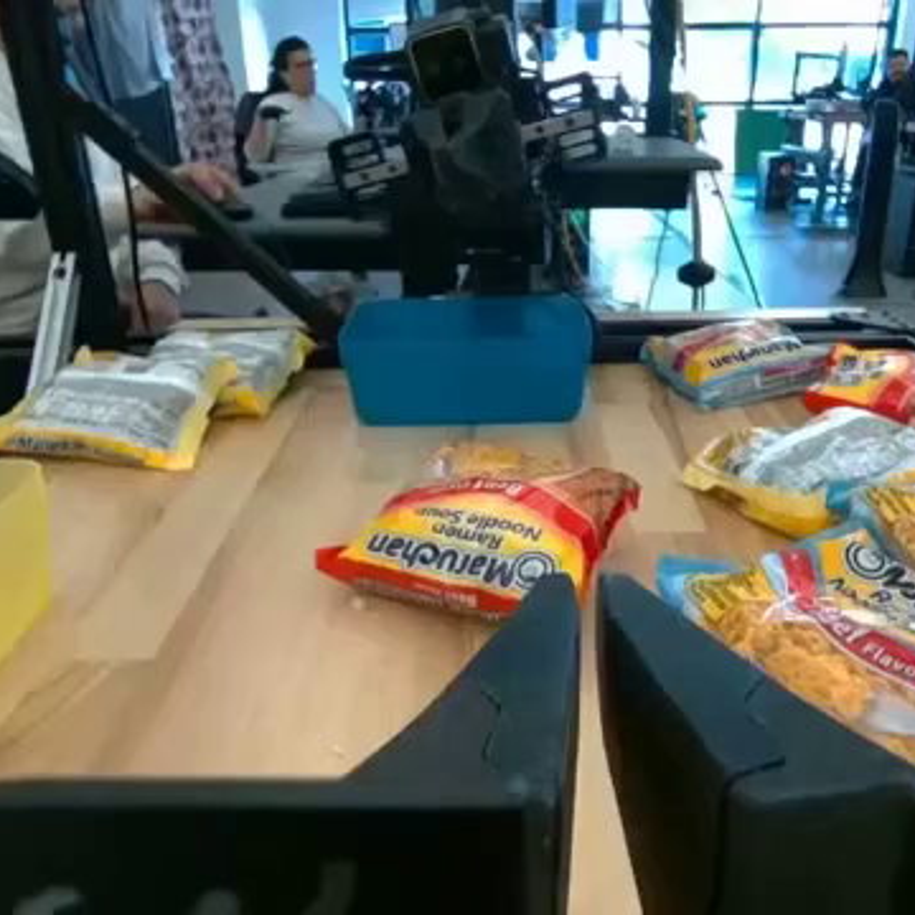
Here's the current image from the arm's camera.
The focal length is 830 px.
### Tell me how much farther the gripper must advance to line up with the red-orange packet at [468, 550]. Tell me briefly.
The red-orange packet at [468, 550]: 24.1 centimeters.

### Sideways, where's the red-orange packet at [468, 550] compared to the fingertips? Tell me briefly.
Looks like 3.3 centimeters left.

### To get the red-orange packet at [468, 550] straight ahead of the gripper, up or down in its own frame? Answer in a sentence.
It's down.

